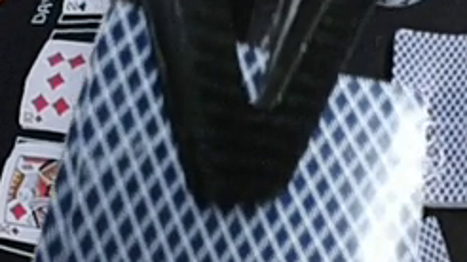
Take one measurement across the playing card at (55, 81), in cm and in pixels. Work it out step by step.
Actual size ≈ 6.0 cm
Endpoints: (39, 129), (69, 41)
Size in the image = √((69 − 39)² + (129 − 41)²) = 93 px
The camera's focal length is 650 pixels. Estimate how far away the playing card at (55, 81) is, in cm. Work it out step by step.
Depth = focal length × actual size ÷ size in the image = 650 × 6.0 ÷ 93 = 41.9 cm
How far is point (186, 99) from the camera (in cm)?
9.3
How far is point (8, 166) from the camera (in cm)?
38.6
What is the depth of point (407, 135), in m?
0.11
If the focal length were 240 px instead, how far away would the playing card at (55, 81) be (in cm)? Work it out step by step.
Depth = focal length × actual size ÷ size in the image = 240 × 6.0 ÷ 93 = 15.5 cm
